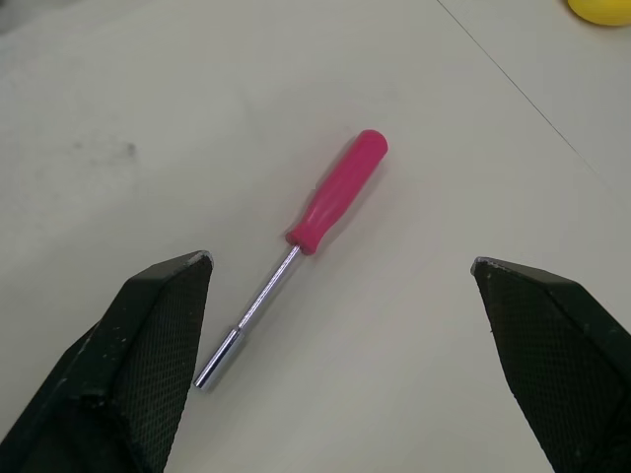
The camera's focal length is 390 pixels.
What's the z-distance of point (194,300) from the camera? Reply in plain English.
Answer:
90 mm from the camera.
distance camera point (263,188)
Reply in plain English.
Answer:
Roughly 215 mm from the viewpoint.
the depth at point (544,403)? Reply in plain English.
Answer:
73 mm or so.
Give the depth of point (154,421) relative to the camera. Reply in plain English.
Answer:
Point (154,421) sits about 66 mm away.
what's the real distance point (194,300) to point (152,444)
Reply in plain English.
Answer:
Somewhere around 32 mm.
